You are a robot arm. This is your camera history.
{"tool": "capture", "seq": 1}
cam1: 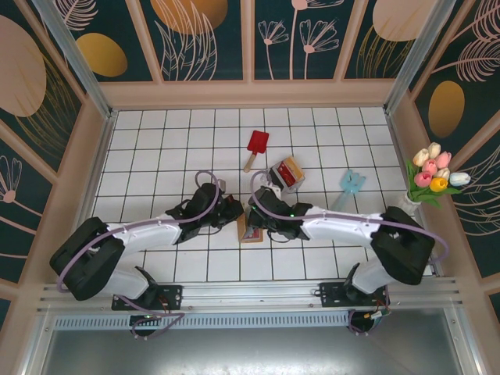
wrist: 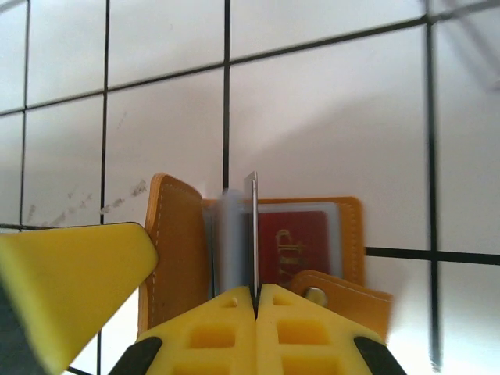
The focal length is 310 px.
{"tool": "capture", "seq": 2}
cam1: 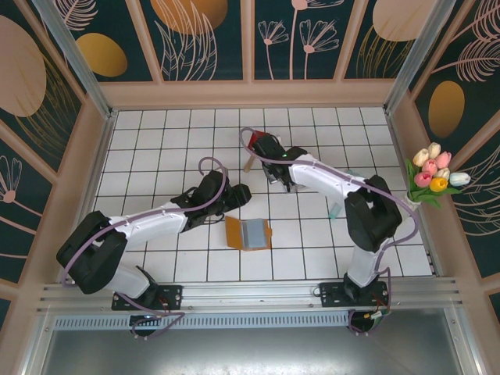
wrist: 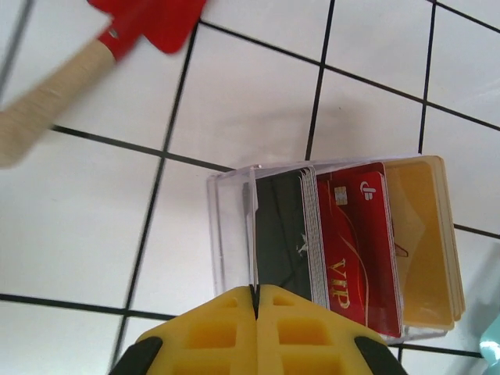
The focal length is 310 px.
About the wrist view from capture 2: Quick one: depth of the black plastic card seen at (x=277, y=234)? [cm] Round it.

16 cm from the camera.

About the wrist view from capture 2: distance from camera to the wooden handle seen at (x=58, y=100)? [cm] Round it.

Roughly 16 cm from the viewpoint.

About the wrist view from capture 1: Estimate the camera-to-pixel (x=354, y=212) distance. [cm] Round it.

14 cm or so.

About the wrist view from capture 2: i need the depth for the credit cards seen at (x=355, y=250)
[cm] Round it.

I'd say 17 cm.

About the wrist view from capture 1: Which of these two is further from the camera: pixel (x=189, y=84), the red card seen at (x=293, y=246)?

pixel (x=189, y=84)

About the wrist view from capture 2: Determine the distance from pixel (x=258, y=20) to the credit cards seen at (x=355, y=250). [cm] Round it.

Around 18 cm.

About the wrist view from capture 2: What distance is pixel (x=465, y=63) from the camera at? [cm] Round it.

28 cm from the camera.

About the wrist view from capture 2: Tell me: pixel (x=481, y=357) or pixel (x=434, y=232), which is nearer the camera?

It looks like pixel (x=434, y=232) is nearer.

